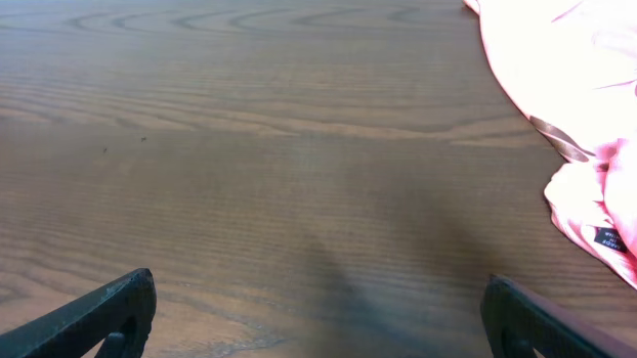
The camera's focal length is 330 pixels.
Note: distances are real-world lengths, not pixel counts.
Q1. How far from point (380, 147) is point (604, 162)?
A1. 17.4 centimeters

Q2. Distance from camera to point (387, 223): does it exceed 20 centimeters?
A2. yes

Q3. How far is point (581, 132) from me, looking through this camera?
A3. 28.4 centimeters

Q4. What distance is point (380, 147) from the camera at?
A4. 30.2 centimeters

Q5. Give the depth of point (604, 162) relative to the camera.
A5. 25.7 centimeters

